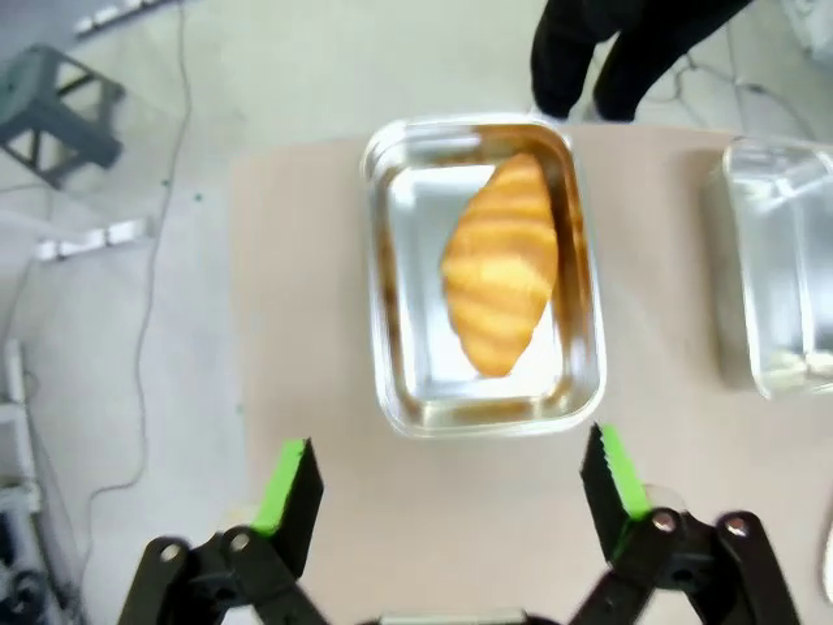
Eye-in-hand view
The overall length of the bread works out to 14 centimetres.
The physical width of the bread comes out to 7 centimetres.
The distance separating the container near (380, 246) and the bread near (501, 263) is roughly 7 centimetres.
